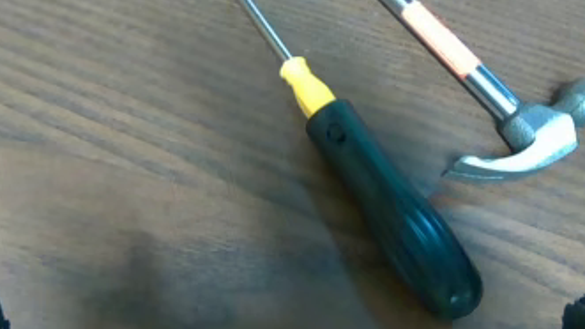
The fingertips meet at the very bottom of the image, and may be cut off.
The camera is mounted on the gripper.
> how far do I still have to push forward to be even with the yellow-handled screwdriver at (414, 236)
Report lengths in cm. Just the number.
6.7
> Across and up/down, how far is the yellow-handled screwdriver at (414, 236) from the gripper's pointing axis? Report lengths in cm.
3.8 to the right, then 3.3 down
